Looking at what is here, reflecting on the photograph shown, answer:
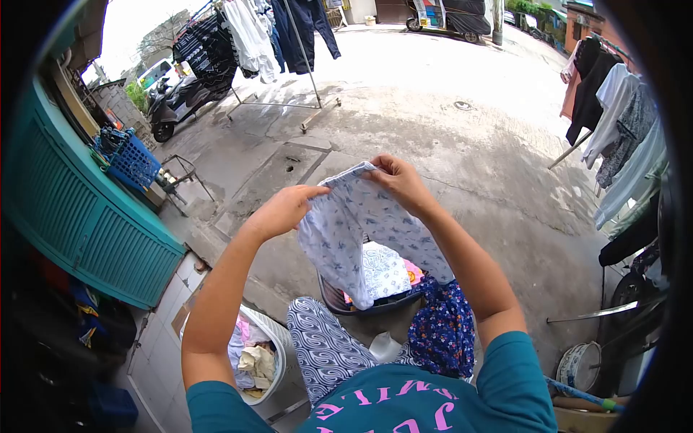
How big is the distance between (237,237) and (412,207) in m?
0.247

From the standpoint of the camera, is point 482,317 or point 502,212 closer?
point 482,317

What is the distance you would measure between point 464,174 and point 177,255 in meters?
2.099

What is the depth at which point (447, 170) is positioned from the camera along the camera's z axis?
54.02 inches

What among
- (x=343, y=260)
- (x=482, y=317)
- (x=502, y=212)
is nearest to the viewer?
(x=482, y=317)

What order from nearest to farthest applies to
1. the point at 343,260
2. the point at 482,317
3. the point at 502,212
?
the point at 482,317
the point at 343,260
the point at 502,212

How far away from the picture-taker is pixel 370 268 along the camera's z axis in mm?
857

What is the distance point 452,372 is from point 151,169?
2.066 metres

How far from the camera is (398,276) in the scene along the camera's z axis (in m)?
0.807

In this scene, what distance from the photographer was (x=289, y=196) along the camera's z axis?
315 mm

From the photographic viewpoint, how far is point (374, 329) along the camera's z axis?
3.106 feet

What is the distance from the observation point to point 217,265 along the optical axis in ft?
0.858

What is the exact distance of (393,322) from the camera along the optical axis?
0.942m

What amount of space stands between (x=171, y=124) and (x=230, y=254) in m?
3.996

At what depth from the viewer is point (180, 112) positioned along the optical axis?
268.7cm

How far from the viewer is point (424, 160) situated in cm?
146.7

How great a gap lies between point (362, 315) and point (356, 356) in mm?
487

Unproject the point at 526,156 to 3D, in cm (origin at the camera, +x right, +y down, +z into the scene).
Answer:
(166.3, -61.3, 135.0)

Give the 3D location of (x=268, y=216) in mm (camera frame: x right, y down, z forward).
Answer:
(-94, -13, 291)

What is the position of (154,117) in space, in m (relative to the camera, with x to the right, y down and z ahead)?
(-2.709, -1.608, 2.131)

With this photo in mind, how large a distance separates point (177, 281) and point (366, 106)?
225.9cm
